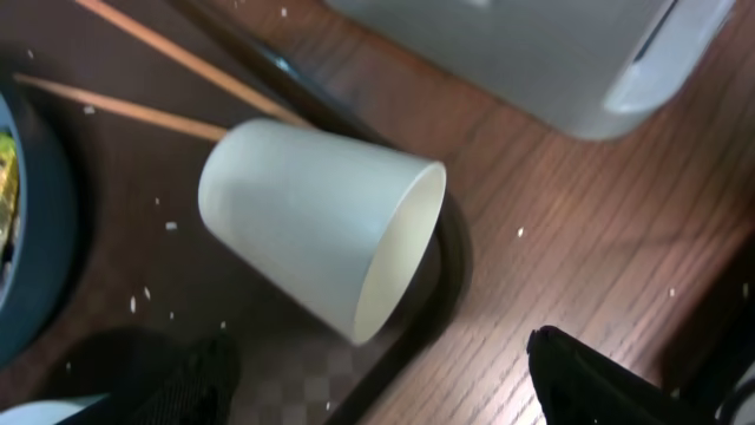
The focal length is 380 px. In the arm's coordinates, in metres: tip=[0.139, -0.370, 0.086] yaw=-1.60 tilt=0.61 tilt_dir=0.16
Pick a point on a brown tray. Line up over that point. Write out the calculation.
Brown tray: pixel (315, 379)
Spot straight below the gripper: (403, 309)
Gap right in the image: about -0.044 m
Gap up in the image: about -0.034 m
Image right, in the arm's axes = (cos(yaw), sin(yaw)) = (cos(-1.60), sin(-1.60)) = (-0.029, -1.000)
Image up, in the arm's axes = (-sin(yaw), cos(yaw)) = (1.000, -0.029)
Move = gap right * image right + gap up * image up = -0.044 * (-0.029, -1.000) + (-0.034) * (1.000, -0.029) = (-0.033, 0.045) m
Goal = tip + move = (0.139, -0.370) + (-0.033, 0.045) = (0.106, -0.325) m
Distance to move = sqrt((-0.033)^2 + 0.045^2) = 0.056 m
Lined up before moving (within 0.02 m)? 0.056 >= 0.02, so no
